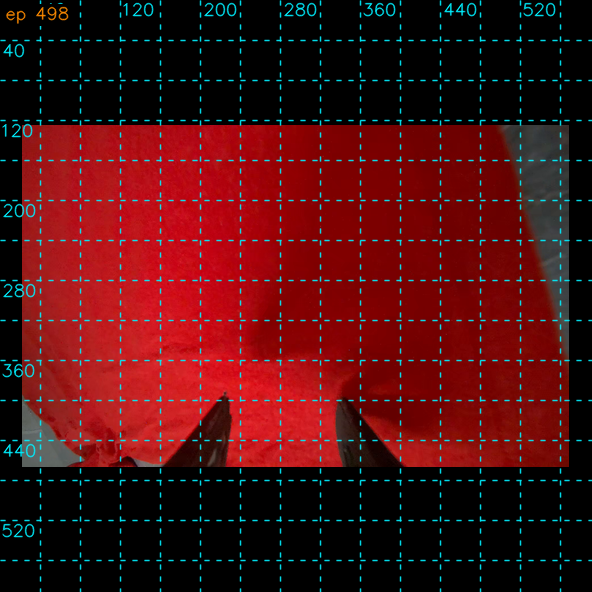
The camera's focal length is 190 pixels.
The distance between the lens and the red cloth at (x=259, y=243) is 9.0 cm.
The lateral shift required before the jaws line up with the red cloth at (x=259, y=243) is 1.1 cm to the left.
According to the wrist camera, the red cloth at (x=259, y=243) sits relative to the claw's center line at 6.7 cm up.
